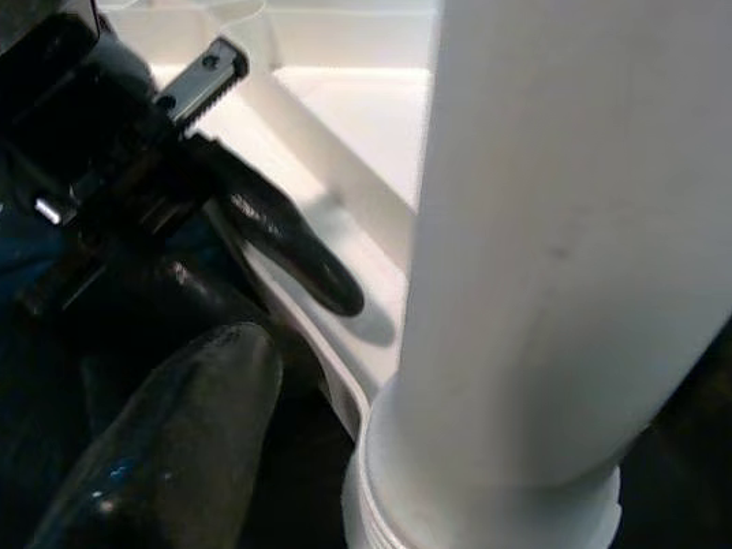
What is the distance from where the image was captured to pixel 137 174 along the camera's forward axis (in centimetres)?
16.3

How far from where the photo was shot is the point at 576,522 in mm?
85

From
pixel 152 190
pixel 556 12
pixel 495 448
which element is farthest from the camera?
pixel 152 190

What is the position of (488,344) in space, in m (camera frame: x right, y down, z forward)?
(0.014, 0.008, 0.061)

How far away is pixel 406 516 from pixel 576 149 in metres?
0.064

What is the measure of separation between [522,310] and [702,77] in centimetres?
2.7

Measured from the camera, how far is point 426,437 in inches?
3.01

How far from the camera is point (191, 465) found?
0.068m

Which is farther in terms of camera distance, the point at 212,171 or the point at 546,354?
the point at 212,171

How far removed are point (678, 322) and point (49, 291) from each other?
0.180 m

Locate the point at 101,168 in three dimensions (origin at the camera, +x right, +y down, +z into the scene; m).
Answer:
(-0.073, -0.029, 0.154)

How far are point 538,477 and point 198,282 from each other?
0.112m

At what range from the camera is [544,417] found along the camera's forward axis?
67mm

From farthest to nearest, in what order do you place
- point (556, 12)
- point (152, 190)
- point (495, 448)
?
point (152, 190), point (495, 448), point (556, 12)

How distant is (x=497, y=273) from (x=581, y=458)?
33mm

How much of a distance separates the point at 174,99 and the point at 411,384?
0.143 m

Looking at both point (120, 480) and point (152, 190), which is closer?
point (120, 480)

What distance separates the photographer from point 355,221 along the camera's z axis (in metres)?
0.232

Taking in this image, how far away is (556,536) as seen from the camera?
8.5 cm

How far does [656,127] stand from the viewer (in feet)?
0.166

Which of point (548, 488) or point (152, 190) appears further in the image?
point (152, 190)

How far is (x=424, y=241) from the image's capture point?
0.062 metres

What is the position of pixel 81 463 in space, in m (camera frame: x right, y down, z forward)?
(-0.034, 0.023, 0.068)
